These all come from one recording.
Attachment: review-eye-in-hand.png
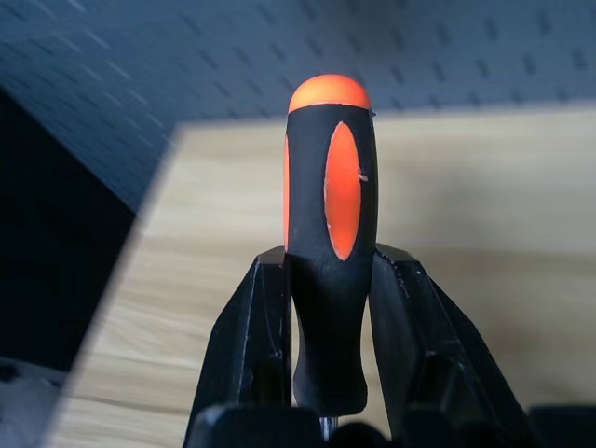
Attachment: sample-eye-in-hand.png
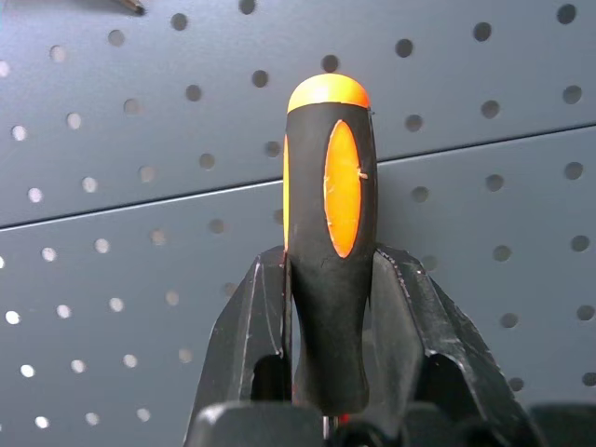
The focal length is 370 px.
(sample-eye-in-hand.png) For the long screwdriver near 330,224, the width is 2.2 cm.
